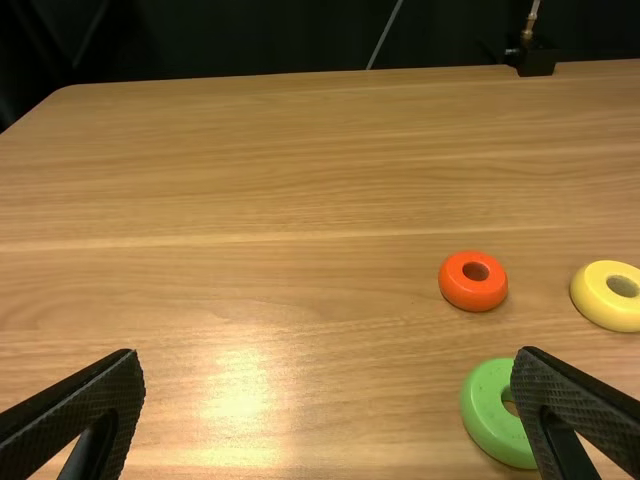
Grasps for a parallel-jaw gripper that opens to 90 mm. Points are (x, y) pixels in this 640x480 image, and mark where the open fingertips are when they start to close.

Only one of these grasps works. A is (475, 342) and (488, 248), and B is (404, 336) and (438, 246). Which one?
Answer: A

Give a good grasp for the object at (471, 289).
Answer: [[422, 273], [521, 305]]

